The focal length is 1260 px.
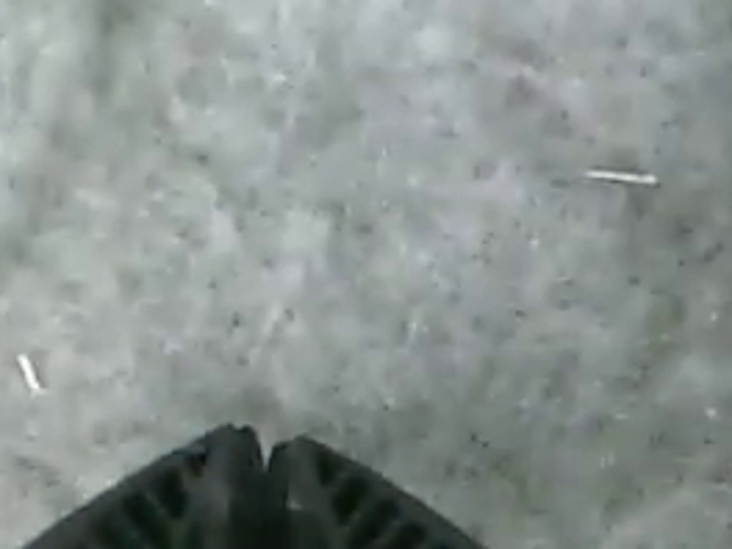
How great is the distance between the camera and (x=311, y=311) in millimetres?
135

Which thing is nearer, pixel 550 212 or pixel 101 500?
pixel 101 500

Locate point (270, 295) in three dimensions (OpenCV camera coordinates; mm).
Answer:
(-10, 2, 134)

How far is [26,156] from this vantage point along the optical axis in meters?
0.130

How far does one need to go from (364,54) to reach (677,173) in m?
0.037

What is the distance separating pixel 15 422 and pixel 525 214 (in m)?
0.059

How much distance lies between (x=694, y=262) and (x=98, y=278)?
6.5 centimetres

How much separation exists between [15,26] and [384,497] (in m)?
0.061

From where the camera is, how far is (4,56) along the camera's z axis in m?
0.129

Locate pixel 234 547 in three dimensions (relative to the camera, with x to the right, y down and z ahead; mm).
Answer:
(-12, 25, 116)

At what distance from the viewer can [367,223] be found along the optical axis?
135mm

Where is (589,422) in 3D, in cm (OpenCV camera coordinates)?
(2.5, 1.6, 14.0)

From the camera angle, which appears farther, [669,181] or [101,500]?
[669,181]

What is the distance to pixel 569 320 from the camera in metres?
0.139

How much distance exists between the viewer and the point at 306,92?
13.4cm

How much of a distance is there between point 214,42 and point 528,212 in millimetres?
39

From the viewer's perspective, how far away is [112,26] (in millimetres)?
131

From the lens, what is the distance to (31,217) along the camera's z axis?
0.427 ft

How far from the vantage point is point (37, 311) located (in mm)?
130
